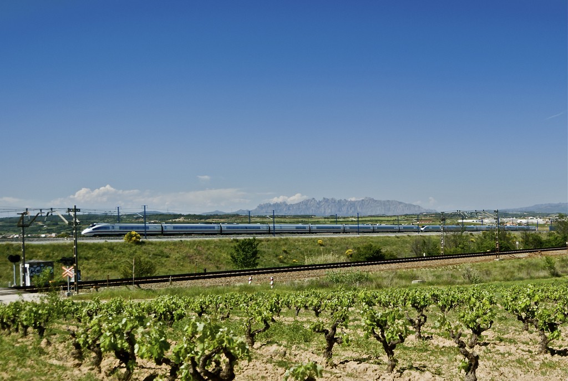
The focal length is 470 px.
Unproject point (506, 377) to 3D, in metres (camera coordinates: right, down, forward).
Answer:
(6.82, 5.73, 14.34)

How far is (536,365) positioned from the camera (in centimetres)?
1556

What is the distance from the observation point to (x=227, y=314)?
2514 centimetres

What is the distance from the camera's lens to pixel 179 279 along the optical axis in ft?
134

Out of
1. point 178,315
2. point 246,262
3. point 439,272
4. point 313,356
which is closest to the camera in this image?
point 313,356

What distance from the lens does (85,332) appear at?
14.1 m

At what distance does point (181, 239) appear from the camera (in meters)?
68.3

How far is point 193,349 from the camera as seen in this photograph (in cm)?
1014

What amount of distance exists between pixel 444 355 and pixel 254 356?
678cm

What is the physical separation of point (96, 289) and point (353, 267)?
25.4 metres

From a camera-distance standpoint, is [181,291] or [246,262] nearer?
[181,291]

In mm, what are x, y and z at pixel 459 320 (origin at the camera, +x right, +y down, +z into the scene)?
(6740, 4983, 17969)

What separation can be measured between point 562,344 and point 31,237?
70.5m

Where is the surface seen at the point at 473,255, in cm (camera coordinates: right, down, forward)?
(2643, 913, 6531)

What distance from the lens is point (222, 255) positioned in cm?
6581

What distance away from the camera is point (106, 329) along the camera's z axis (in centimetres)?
1208

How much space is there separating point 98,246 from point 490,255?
176ft

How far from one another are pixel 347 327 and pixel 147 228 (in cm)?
6089

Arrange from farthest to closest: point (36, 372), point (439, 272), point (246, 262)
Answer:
point (246, 262) > point (439, 272) > point (36, 372)

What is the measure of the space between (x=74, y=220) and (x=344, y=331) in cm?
2612

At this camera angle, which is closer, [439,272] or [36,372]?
[36,372]

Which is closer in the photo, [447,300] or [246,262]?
[447,300]

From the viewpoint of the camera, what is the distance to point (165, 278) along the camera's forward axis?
135ft
